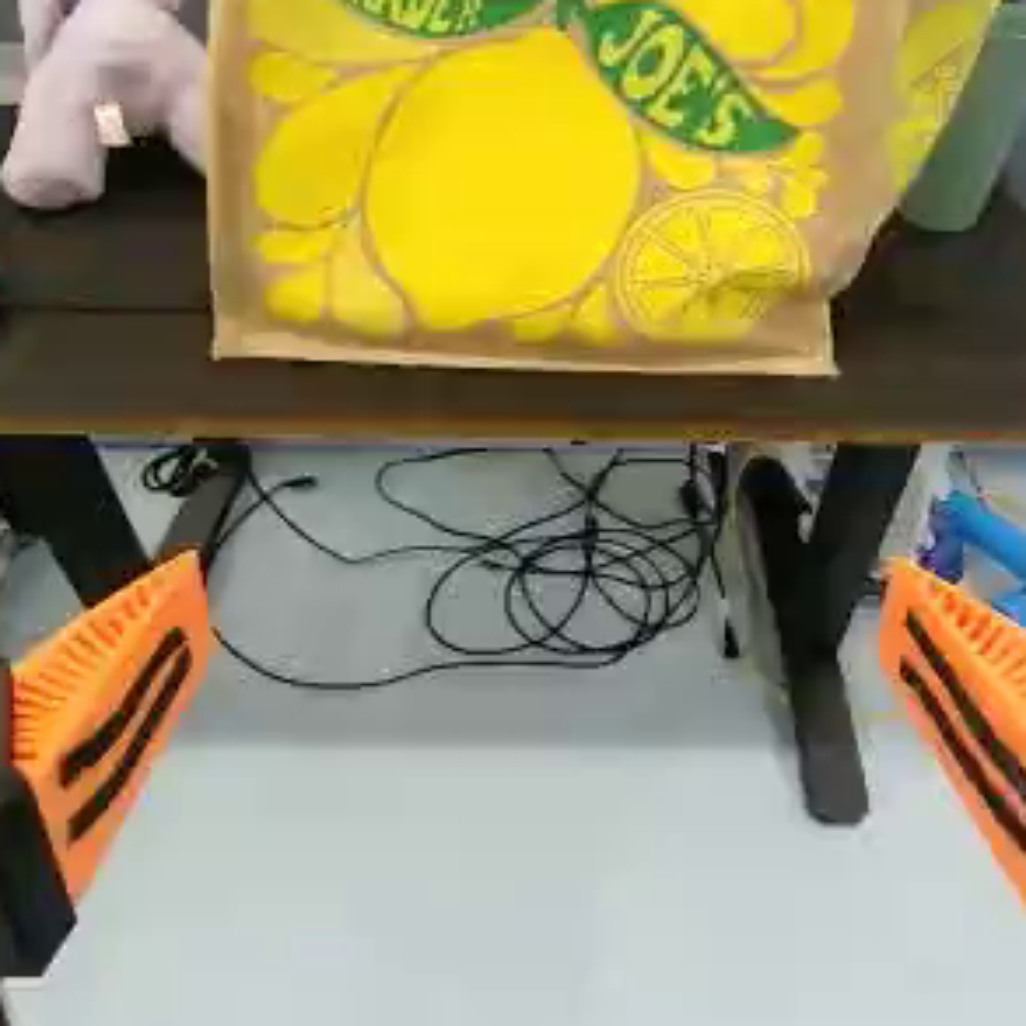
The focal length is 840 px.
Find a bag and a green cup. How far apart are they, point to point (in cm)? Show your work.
Bag: at (516, 152), depth ≈ 53.5 cm
Green cup: at (989, 117), depth ≈ 66.5 cm
Gap across the image ≈ 37.7 cm
Depth gap = 66.5 - 53.5 = 13.0 cm
Distance = √(gap across the image² + depth gap²) = √(37.7² + 13.0²) = 39.9 cm
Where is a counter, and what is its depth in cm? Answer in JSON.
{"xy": [1010, 355], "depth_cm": 61.4}
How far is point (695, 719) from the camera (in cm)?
108.6
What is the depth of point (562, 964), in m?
0.875
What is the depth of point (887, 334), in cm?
63.1
